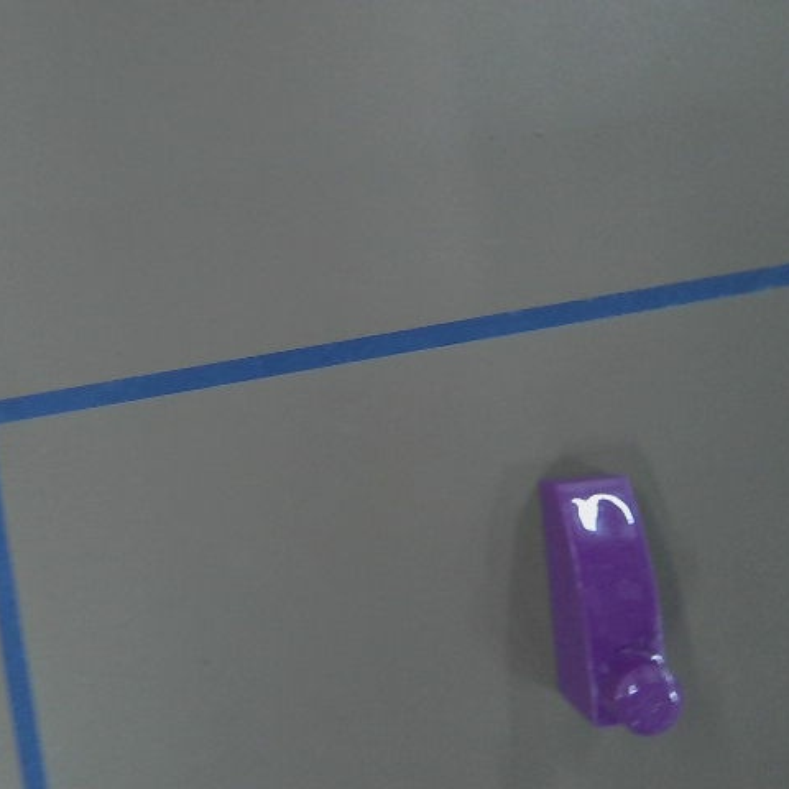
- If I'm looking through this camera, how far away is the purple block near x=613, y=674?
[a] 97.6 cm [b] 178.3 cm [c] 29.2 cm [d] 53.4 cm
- [c]
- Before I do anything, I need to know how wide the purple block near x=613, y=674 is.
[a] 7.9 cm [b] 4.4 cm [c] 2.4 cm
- [b]
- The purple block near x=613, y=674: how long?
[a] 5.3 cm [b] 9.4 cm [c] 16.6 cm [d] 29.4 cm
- [b]
